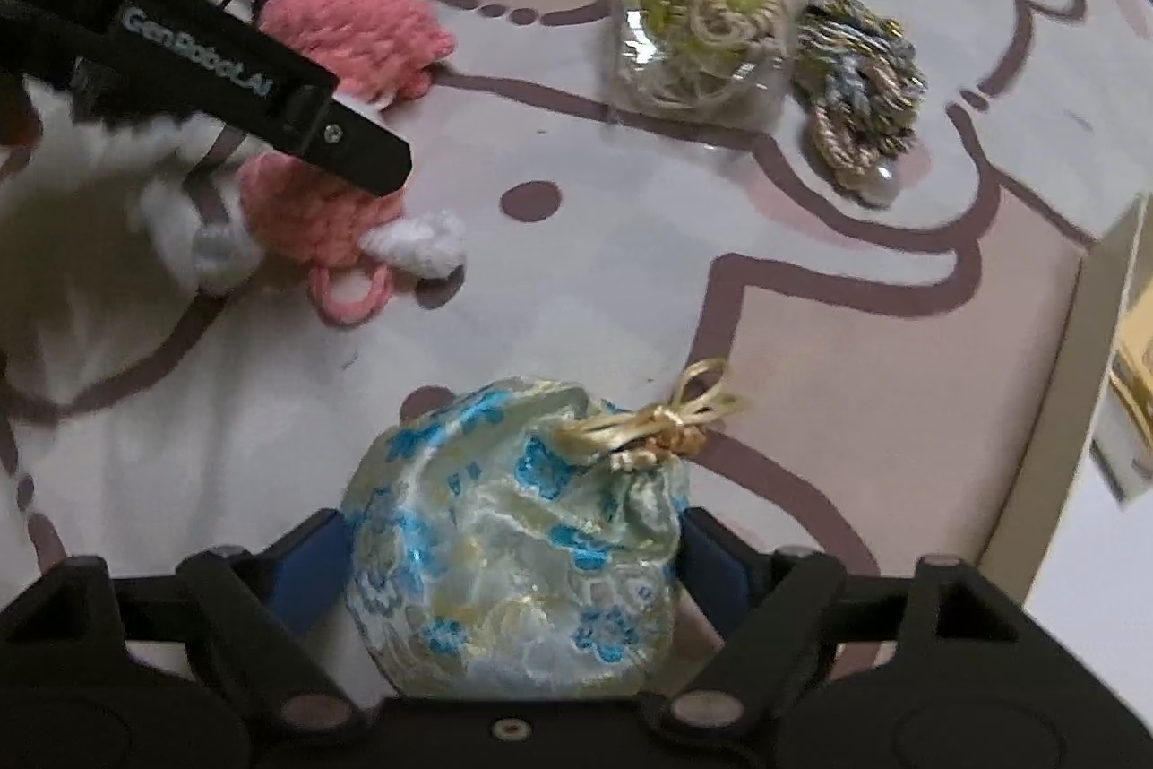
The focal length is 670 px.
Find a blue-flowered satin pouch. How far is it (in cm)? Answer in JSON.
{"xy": [512, 540], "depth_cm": 11.8}
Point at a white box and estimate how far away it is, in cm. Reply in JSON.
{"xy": [1077, 406], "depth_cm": 14.9}
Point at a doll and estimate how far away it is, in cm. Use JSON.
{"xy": [306, 209], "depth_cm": 19.0}
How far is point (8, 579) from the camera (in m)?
0.18
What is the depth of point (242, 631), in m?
0.07
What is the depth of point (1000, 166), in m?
0.22
